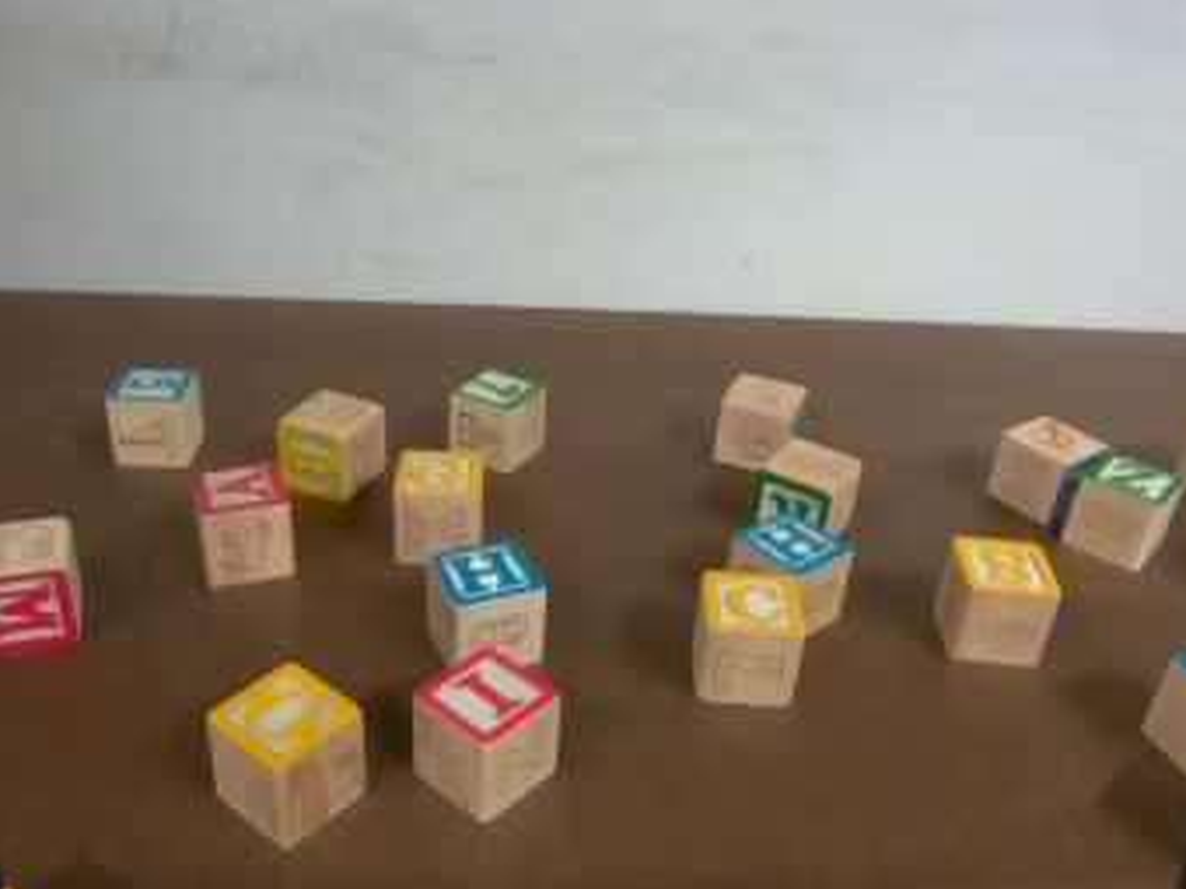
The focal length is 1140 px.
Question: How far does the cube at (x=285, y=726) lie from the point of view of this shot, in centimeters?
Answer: 30.1 cm.

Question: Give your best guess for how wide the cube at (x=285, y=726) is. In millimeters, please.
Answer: Roughly 43 mm.

